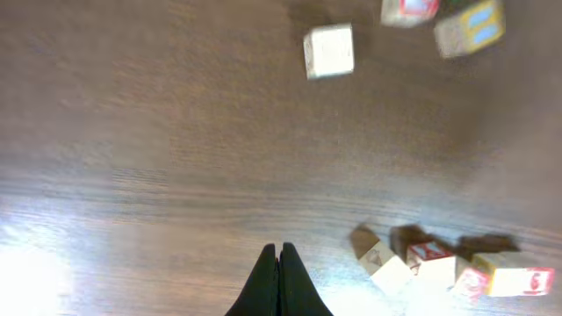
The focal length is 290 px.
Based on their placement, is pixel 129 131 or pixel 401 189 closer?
pixel 129 131

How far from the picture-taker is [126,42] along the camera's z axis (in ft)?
0.714

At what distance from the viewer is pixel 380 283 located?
253 mm

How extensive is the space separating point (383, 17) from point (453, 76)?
0.282 feet

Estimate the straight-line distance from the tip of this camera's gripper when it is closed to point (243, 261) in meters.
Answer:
0.185

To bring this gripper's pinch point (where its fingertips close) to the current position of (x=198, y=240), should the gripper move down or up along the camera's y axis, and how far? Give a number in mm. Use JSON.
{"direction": "down", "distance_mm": 40}

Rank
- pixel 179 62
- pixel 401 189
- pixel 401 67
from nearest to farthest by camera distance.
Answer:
pixel 179 62, pixel 401 67, pixel 401 189

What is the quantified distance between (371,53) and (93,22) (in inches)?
8.71

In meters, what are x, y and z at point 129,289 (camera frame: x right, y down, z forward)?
(-0.139, 0.119, 0.257)

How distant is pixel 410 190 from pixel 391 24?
15.1cm

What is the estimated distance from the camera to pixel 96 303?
25.5 centimetres

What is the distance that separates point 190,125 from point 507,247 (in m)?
0.346

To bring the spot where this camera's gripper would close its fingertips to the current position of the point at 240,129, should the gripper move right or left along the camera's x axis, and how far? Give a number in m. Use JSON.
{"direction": "left", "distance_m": 0.034}

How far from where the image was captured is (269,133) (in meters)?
0.245

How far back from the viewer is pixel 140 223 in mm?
246

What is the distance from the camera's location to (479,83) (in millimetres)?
260

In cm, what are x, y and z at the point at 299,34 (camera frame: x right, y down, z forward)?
(1.5, -10.1, 23.2)

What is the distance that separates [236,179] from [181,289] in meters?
0.117

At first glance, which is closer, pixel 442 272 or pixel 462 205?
pixel 442 272

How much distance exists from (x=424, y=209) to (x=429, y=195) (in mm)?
15

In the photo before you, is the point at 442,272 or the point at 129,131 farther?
the point at 442,272

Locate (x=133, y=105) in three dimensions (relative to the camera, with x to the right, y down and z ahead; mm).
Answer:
(-119, -42, 227)

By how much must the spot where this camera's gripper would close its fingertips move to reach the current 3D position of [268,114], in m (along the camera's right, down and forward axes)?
(-0.011, -0.071, 0.147)

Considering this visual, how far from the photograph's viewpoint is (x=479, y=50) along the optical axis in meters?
0.254

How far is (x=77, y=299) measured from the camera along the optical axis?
0.253 meters

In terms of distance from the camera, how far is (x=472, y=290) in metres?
0.269

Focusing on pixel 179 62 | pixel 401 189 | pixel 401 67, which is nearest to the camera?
pixel 179 62
